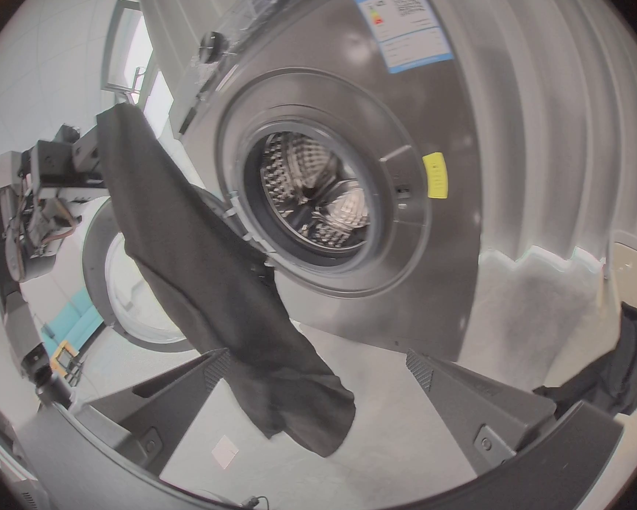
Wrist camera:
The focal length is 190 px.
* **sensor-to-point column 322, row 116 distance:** 0.219 meters
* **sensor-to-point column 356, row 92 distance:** 0.175 meters
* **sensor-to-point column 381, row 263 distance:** 0.332 meters
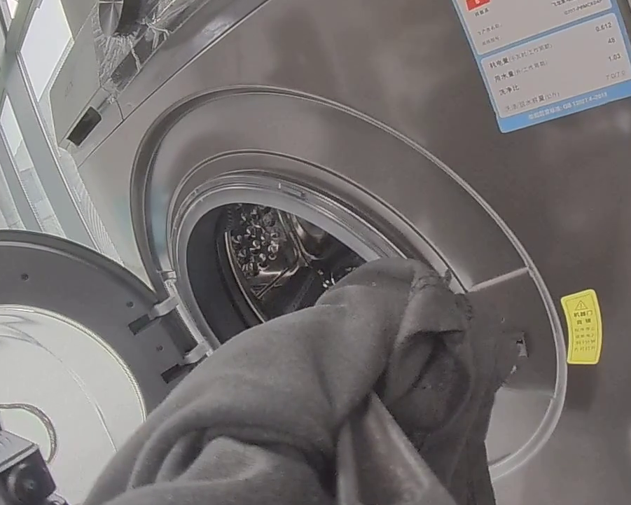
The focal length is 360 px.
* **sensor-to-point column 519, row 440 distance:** 0.263 meters
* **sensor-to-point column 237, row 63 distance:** 0.208 meters
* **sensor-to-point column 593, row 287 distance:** 0.165 meters
